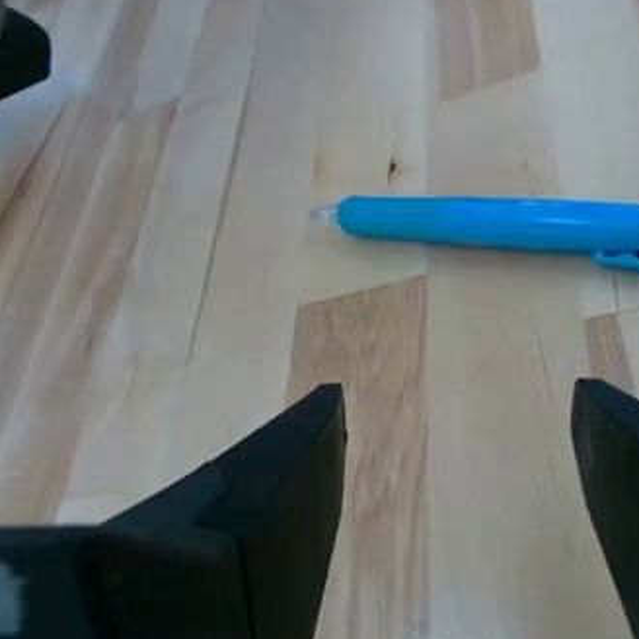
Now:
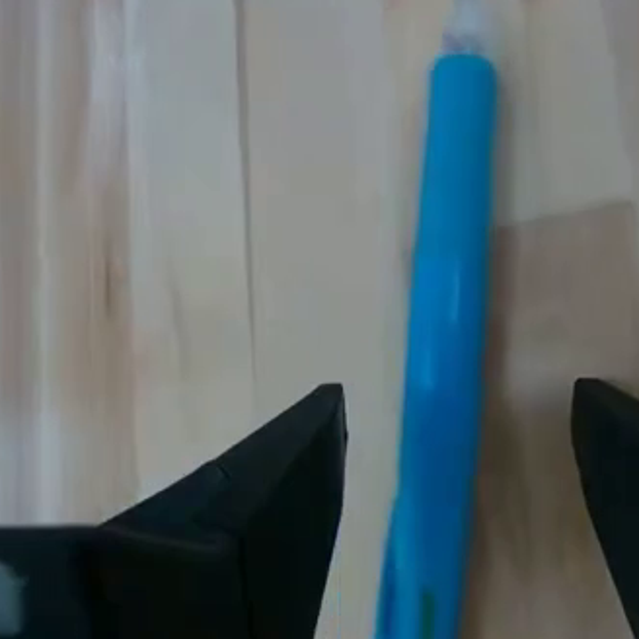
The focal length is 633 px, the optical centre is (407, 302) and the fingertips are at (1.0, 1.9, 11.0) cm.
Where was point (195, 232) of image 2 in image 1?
[164, 308]
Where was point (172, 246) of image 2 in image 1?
[145, 317]
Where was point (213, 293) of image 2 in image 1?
[166, 341]
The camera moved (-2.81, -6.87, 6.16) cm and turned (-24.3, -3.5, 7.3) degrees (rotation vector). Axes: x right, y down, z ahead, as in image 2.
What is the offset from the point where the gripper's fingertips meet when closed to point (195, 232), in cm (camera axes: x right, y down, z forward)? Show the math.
In image 1: (164, 308)
Lens distortion: small
With the camera's turn undone = (164, 308) rotated by (24.3, 3.5, -7.3) degrees = (175, 59)
Disparity in y = 59 - 232 = -173 px
Pixels from centre = 59 - 302 = -243 px
Depth = (focal length × move down - pixels from centre × move ahead) / disparity = (633 × (-6.87) - (-243) × 6.16) / (-173) = (-4348.71 - (-1496.88)) / (-173) = -2851.83 / (-173) = 16.5 cm
Right of the camera = (x - centre x) × depth / focal length = (195 - 407) × 16.5 / 633 = -5.5 cm
Down from the camera = (y - centre y) × depth / focal length = (232 - 302) × 16.5 / 633 = -1.8 cm
Offset = (right, down, depth) - fingertips = (-5.5, -1.8, 16.5) - (1.0, 1.9, 11.0) = (-6.5, -3.7, 5.5) cm
Between the fingers? no
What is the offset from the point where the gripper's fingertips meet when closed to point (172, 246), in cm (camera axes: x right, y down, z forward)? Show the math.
In image 1: (145, 317)
Lens distortion: small
With the camera's turn undone = (145, 317) rotated by (24.3, 3.5, -7.3) degrees = (159, 72)
Disparity in y = 72 - 246 = -174 px
Pixels from centre = 72 - 302 = -230 px
Depth = (focal length × move down - pixels from centre × move ahead) / disparity = (633 × (-6.87) - (-230) × 6.16) / (-174) = (-4348.71 - (-1416.8)) / (-174) = -2931.91 / (-174) = 16.9 cm
Right of the camera = (x - centre x) × depth / focal length = (172 - 407) × 16.9 / 633 = -6.3 cm
Down from the camera = (y - centre y) × depth / focal length = (246 - 302) × 16.9 / 633 = -1.5 cm
Offset = (right, down, depth) - fingertips = (-6.3, -1.5, 16.9) - (1.0, 1.9, 11.0) = (-7.3, -3.4, 5.9) cm
Between the fingers? no
